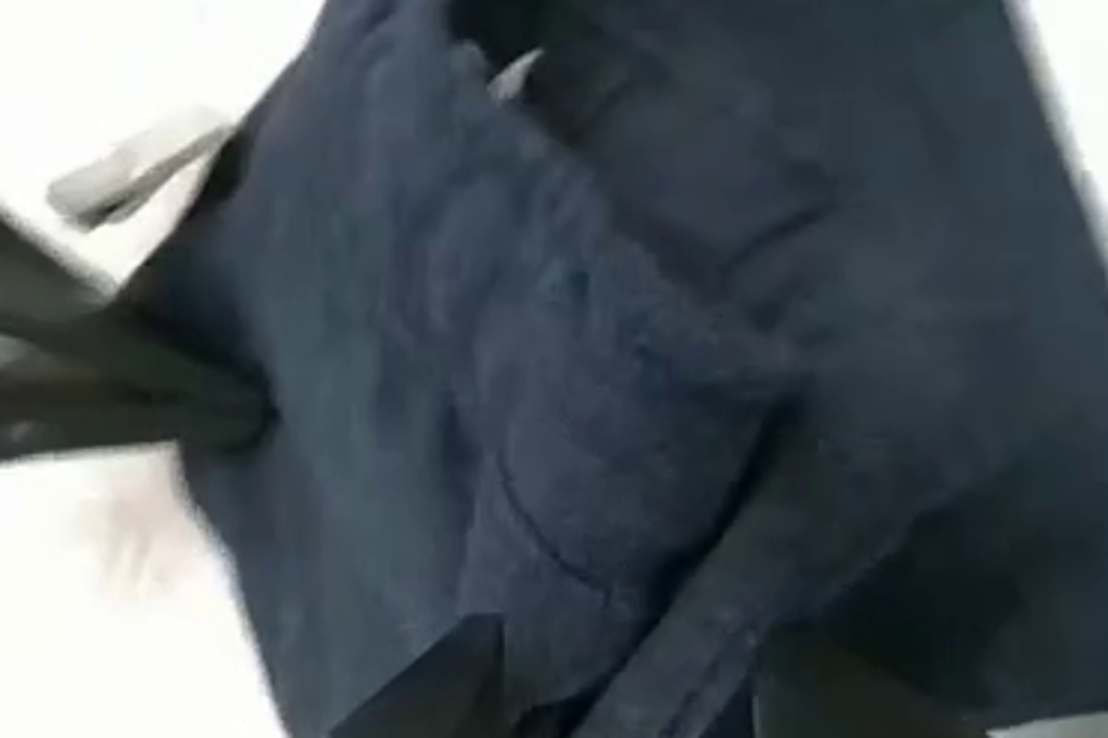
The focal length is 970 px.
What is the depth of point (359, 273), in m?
0.162
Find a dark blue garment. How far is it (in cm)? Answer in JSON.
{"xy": [682, 324], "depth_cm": 12.6}
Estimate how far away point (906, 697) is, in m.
0.083
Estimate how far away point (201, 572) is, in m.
0.241
